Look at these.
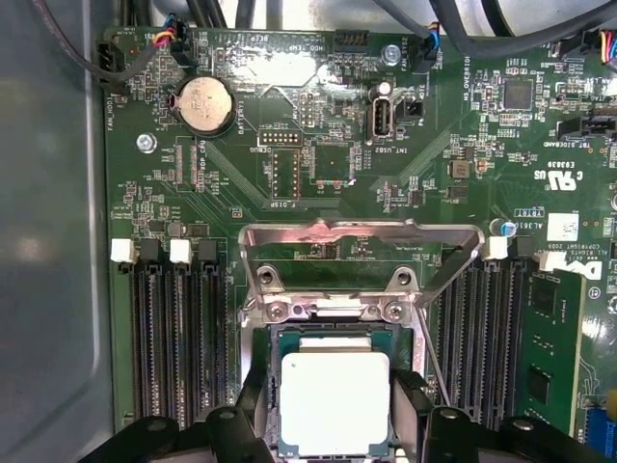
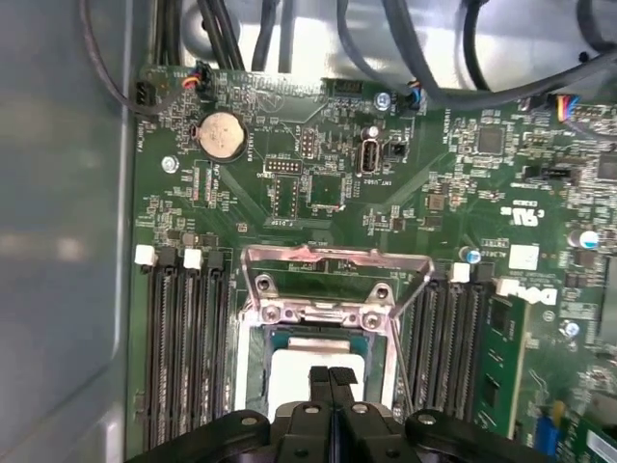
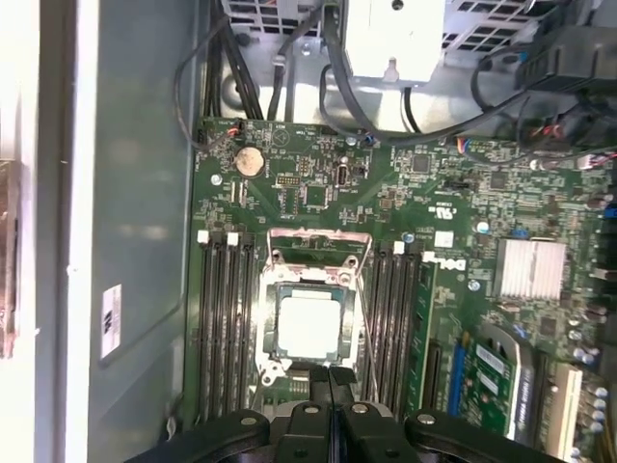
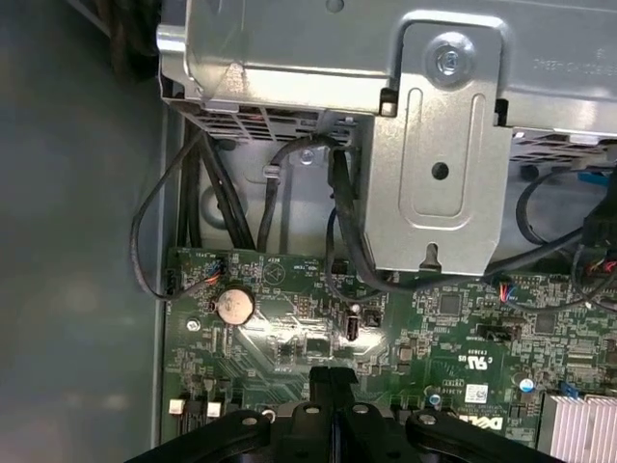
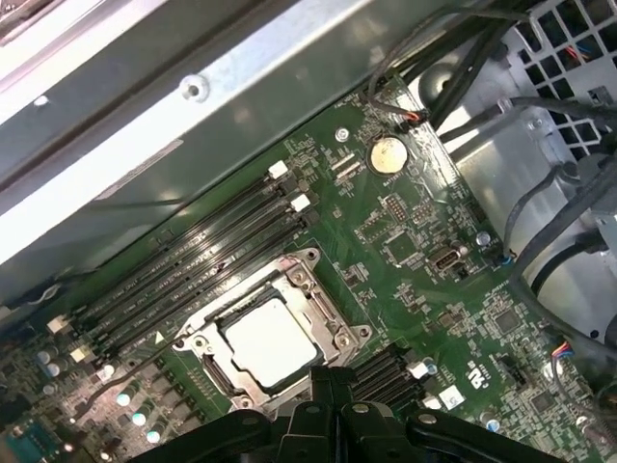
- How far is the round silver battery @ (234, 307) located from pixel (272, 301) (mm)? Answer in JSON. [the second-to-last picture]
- {"answer_mm": 22}
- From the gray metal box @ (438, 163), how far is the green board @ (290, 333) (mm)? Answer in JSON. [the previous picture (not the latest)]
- {"answer_mm": 134}
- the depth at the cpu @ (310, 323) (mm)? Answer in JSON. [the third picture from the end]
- {"answer_mm": 280}
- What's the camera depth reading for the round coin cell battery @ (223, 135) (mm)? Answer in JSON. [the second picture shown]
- {"answer_mm": 170}
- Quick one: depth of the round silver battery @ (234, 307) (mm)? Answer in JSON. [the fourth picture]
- {"answer_mm": 214}
